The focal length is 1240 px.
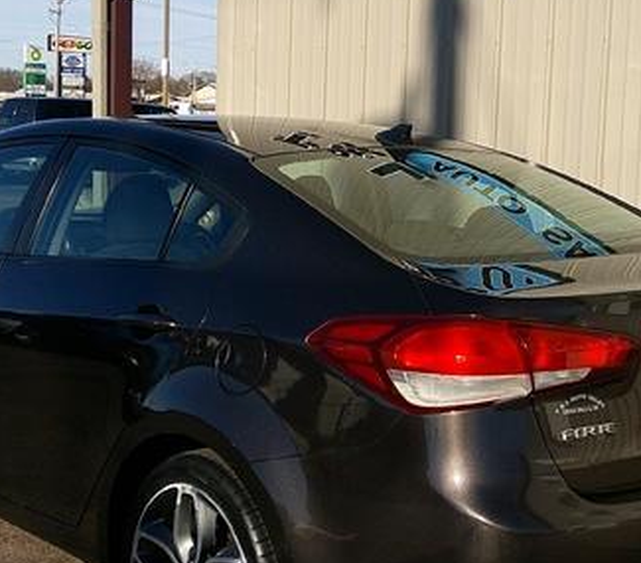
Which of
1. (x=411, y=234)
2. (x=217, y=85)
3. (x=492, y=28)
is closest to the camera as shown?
(x=411, y=234)

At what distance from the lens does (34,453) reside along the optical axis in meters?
3.78

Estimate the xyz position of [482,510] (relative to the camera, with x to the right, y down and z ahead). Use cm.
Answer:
(35, 50, 269)

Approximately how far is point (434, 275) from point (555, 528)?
0.65 m

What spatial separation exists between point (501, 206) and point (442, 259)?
2.01ft

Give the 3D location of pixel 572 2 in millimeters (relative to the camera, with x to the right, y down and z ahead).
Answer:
(1174, -1293, 5723)

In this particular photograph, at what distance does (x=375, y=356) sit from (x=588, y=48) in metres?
3.31

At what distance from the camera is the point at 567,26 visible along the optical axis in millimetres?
5755

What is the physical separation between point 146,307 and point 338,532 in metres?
0.91

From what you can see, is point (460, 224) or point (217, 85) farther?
point (217, 85)

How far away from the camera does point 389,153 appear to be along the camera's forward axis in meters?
3.95

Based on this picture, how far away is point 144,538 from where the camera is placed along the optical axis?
3385 millimetres

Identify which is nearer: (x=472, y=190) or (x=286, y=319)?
(x=286, y=319)

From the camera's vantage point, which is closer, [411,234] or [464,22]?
[411,234]

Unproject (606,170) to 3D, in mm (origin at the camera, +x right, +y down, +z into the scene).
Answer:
(1312, -507, 5646)

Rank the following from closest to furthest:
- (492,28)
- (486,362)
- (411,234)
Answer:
(486,362) → (411,234) → (492,28)

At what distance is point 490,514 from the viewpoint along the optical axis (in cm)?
268

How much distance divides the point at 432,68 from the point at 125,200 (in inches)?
118

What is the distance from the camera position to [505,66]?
19.8 ft

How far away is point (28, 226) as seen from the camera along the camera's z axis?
4.02 m

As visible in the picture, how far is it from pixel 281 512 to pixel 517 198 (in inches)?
53.5

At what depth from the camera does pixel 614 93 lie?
560cm

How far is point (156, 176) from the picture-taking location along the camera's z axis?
3685 millimetres
